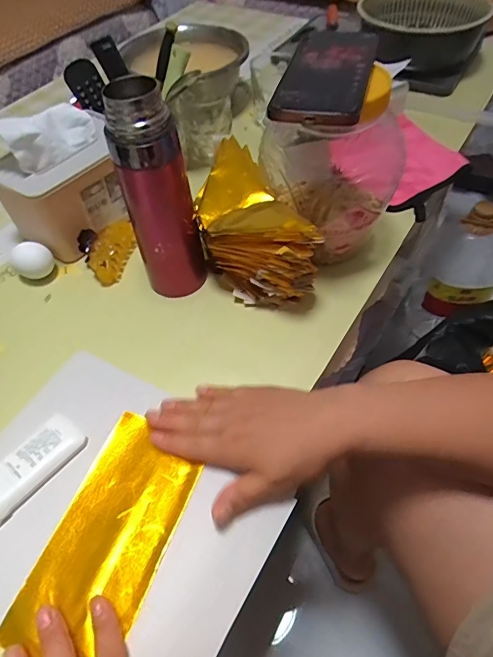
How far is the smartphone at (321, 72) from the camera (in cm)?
39.6
